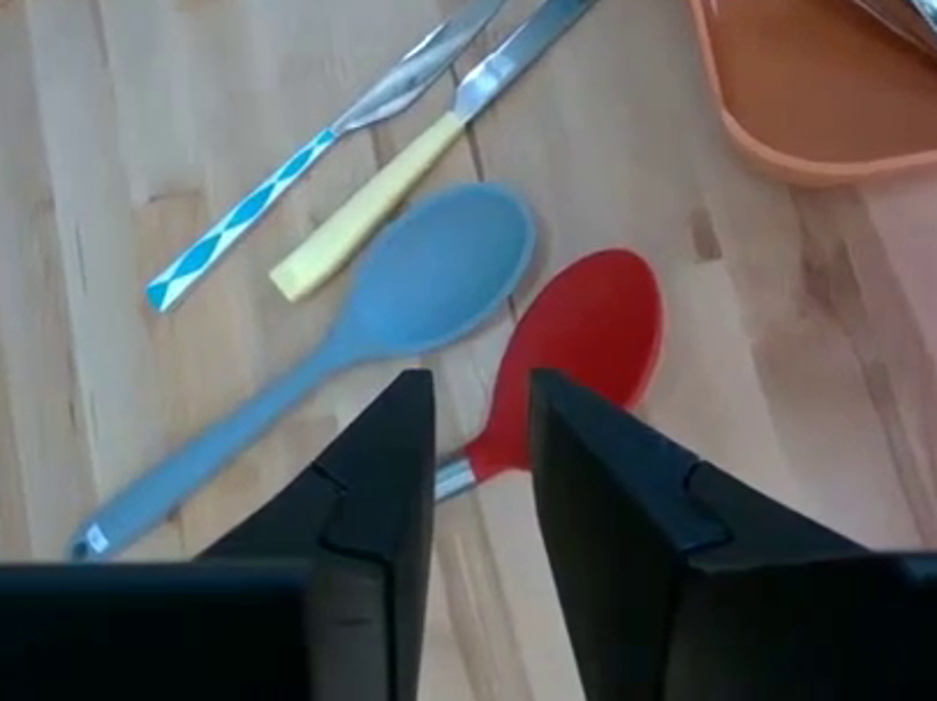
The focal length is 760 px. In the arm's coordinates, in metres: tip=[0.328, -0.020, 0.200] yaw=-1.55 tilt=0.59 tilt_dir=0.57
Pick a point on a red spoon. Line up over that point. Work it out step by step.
Red spoon: at (577, 341)
Going straight down, the gripper lands at: (621, 395)
Offset right in the picture ≈ -0.013 m
Offset up in the picture ≈ 0.020 m
Picture right, in the arm's axes = (cos(yaw), sin(yaw)) = (cos(-1.55), sin(-1.55)) = (0.021, -1.000)
Picture up, in the arm's axes = (-sin(yaw), cos(yaw)) = (1.000, 0.021)
Move = offset right · picture right + offset up · picture up = -0.013 · (0.021, -1.000) + 0.020 · (1.000, 0.021) = (0.020, 0.013) m
Target = tip + move = (0.328, -0.020) + (0.020, 0.013) = (0.348, -0.007) m
Length of the move = √(0.020² + 0.013²) = 0.024 m
Already lined up (within 0.02 m)? 0.024 ≥ 0.02, so no
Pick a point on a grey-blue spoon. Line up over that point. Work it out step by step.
Grey-blue spoon: at (382, 320)
Going straight down, the gripper lands at: (621, 395)
Offset right in the picture ≈ -0.095 m
Offset up in the picture ≈ 0.031 m
Picture right, in the arm's axes = (cos(yaw), sin(yaw)) = (cos(-1.55), sin(-1.55)) = (0.021, -1.000)
Picture up, in the arm's axes = (-sin(yaw), cos(yaw)) = (1.000, 0.021)
Move = offset right · picture right + offset up · picture up = -0.095 · (0.021, -1.000) + 0.031 · (1.000, 0.021) = (0.029, 0.096) m
Target = tip + move = (0.328, -0.020) + (0.029, 0.096) = (0.357, 0.076) m
Length of the move = √(0.029² + 0.096²) = 0.100 m
Already lined up (within 0.02 m)? 0.100 ≥ 0.02, so no
